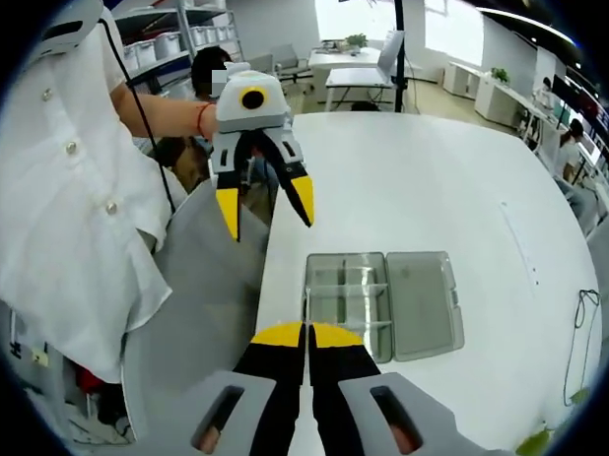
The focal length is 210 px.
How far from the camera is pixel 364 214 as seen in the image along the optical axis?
39.4cm

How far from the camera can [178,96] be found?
1.33 meters

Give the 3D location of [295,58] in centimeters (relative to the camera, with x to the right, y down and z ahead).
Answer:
(-17.6, -301.1, 280.0)

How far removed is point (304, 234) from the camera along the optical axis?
0.39m

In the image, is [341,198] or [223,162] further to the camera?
[341,198]

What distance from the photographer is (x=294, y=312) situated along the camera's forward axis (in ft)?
0.99

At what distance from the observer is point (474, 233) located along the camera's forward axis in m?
0.33

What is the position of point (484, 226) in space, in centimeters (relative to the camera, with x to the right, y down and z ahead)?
(39.4, -0.6, 33.2)

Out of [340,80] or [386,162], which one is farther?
[340,80]

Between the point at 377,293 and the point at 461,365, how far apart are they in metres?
0.20

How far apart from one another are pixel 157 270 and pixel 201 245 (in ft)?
0.30

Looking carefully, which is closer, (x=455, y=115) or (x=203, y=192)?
(x=203, y=192)

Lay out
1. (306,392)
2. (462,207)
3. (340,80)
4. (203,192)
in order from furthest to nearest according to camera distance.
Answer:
(340,80) > (462,207) > (203,192) > (306,392)

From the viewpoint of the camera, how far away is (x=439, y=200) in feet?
1.28

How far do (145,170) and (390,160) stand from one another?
0.52 m

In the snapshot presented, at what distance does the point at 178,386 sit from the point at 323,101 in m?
3.30

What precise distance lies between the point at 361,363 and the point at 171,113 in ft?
1.21

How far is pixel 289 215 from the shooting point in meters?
0.42

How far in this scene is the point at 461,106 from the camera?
94.93 inches

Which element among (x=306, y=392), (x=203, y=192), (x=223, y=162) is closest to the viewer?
(x=223, y=162)

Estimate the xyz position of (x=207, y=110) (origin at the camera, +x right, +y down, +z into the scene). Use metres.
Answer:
(-0.134, -0.162, 0.233)

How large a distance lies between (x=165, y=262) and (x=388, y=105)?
2657 millimetres

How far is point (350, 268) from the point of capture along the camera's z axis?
1.086 ft
